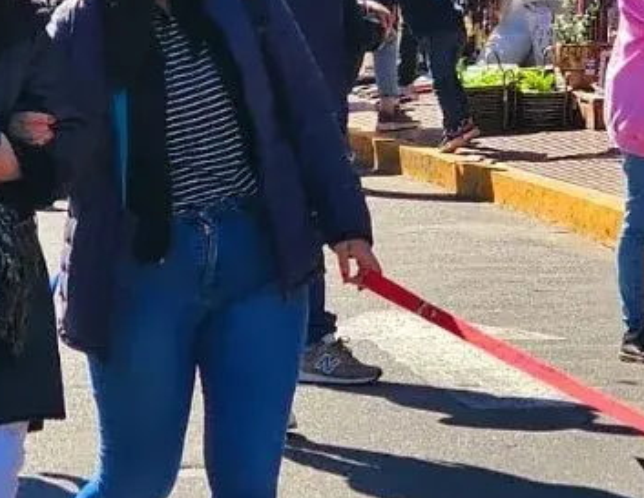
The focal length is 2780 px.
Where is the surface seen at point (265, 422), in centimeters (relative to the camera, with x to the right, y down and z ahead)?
(-11, 35, 559)

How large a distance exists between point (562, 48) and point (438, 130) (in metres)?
0.91

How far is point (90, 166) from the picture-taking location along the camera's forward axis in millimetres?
5546

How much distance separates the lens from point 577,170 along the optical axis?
1437 cm

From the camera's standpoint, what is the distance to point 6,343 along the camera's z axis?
5.37 m

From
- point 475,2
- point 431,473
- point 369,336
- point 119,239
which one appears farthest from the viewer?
point 475,2

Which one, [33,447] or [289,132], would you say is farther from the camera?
[33,447]

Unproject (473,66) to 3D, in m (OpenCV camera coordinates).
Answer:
(0.98, -1.18, 18.02)

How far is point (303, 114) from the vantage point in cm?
561

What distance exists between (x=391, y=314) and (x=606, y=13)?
641cm

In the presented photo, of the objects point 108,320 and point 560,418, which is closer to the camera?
point 108,320

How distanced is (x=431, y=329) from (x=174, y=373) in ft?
16.6

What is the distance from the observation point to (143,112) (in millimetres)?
5524

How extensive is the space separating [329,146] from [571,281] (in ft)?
20.4

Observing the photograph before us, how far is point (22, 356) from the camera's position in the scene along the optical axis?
5386 mm

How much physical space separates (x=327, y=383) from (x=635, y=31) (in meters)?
1.61

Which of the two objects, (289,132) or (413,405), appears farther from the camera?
(413,405)

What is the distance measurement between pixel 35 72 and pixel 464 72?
11.7 metres

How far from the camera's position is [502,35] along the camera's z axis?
18.5 m

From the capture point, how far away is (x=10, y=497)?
17.8 ft

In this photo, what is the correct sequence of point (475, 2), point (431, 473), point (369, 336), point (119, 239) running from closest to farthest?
point (119, 239) < point (431, 473) < point (369, 336) < point (475, 2)

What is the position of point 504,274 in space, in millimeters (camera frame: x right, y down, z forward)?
(787, 110, 11988)

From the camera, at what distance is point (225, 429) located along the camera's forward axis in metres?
5.59
